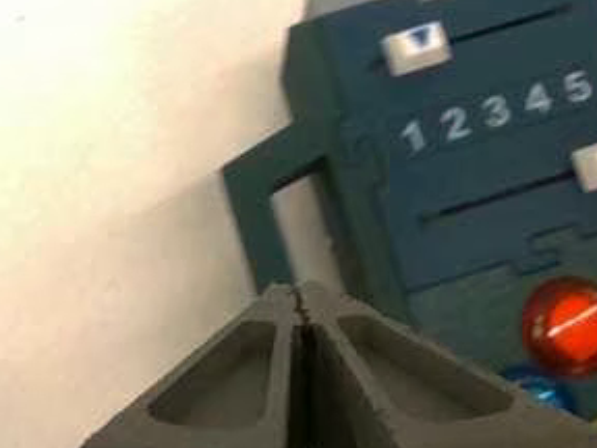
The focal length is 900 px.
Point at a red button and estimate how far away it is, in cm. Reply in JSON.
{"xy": [566, 316], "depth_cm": 28.9}
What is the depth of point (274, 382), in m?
0.101
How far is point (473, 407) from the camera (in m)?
0.091
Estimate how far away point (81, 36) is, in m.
0.403
